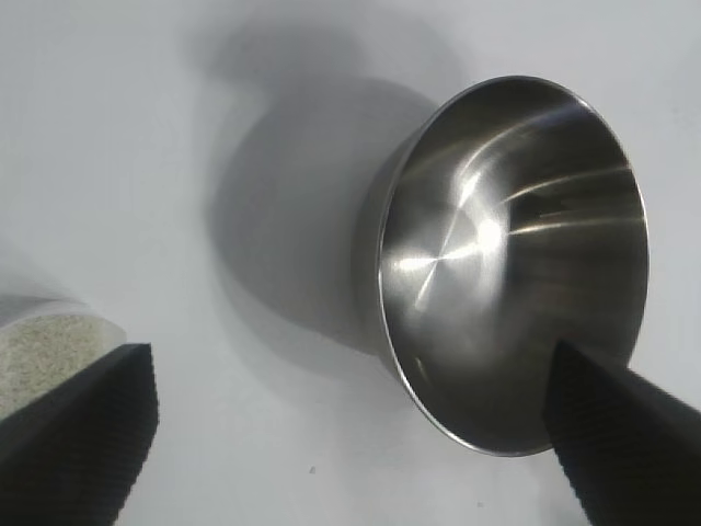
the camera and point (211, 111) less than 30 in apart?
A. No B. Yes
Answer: B.
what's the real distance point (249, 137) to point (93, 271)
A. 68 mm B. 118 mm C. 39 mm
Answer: B.
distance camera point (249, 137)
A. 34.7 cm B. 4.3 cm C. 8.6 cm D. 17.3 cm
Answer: A.
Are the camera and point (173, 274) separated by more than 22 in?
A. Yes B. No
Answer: B.
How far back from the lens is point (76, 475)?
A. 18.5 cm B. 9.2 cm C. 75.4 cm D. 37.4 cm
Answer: B.
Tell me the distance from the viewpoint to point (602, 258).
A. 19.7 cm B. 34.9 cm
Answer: B.
